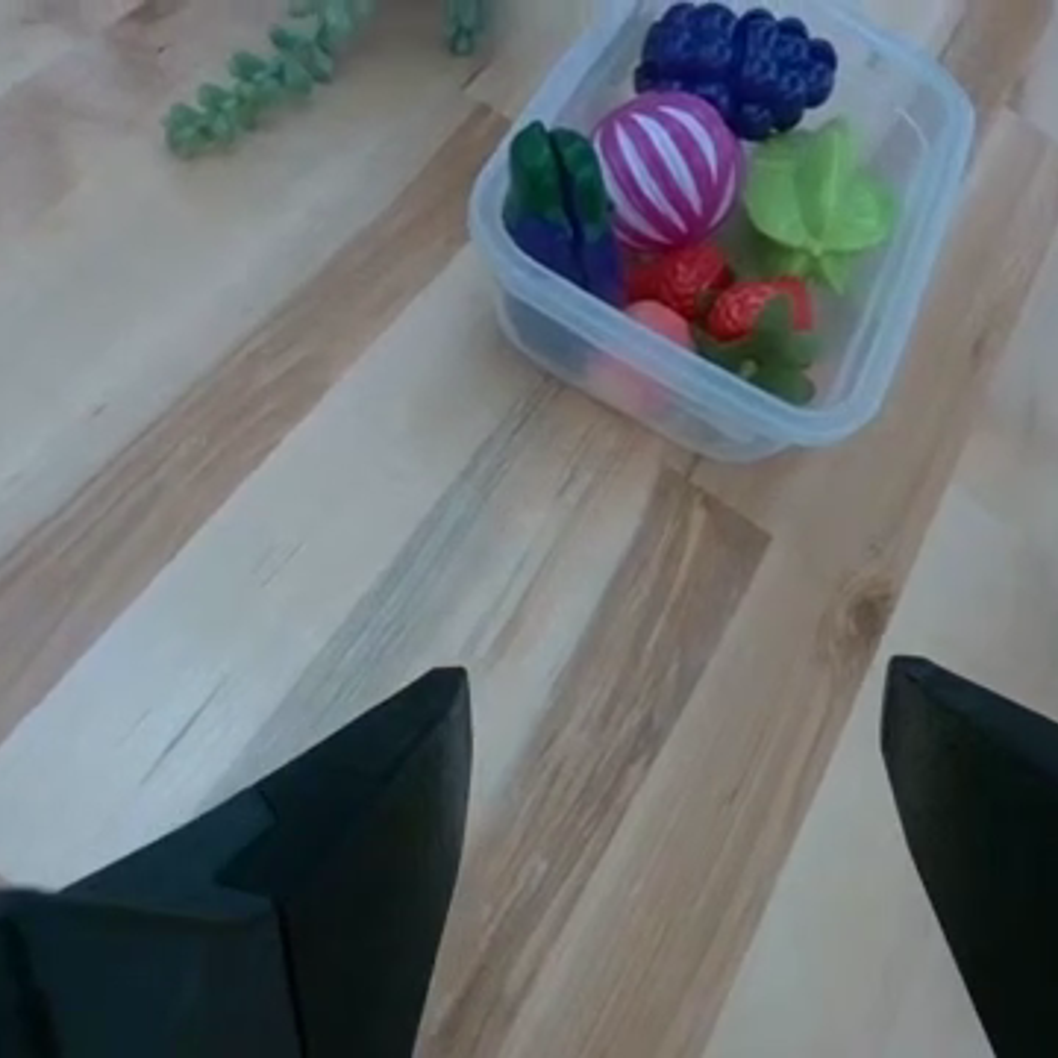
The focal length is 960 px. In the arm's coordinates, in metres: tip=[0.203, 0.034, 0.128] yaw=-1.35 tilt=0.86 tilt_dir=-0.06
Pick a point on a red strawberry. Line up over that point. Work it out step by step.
Red strawberry: at (742, 304)
Going straight down, the gripper lands at: (450, 868)
Offset right in the image ≈ 0.065 m
Offset up in the image ≈ 0.146 m
Image right, in the arm's axes = (cos(yaw), sin(yaw)) = (cos(-1.35), sin(-1.35)) = (0.219, -0.976)
Image up, in the arm's axes = (-sin(yaw), cos(yaw)) = (0.976, 0.219)
Move = offset right × image right + offset up × image up = 0.065 × (0.219, -0.976) + 0.146 × (0.976, 0.219) = (0.157, -0.031) m
Goal = tip + move = (0.203, 0.034) + (0.157, -0.031) = (0.360, 0.003) m
Length of the move = √(0.157² + (-0.031)²) = 0.160 m
Lined up already (within 0.02 m)? 0.160 ≥ 0.02, so no
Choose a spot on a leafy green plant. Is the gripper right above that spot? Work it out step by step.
Leafy green plant: at (821, 207)
Going straight down, the gripper lands at: (450, 868)
Offset right in the image ≈ 0.093 m
Offset up in the image ≈ 0.189 m
Image right, in the arm's axes = (cos(yaw), sin(yaw)) = (cos(-1.35), sin(-1.35)) = (0.219, -0.976)
Image up, in the arm's axes = (-sin(yaw), cos(yaw)) = (0.976, 0.219)
Move = offset right × image right + offset up × image up = 0.093 × (0.219, -0.976) + 0.189 × (0.976, 0.219) = (0.205, -0.049) m
Goal = tip + move = (0.203, 0.034) + (0.205, -0.049) = (0.408, -0.015) m
Length of the move = √(0.205² + (-0.049)²) = 0.211 m
Lined up (within 0.02 m)? 0.211 ≥ 0.02, so no
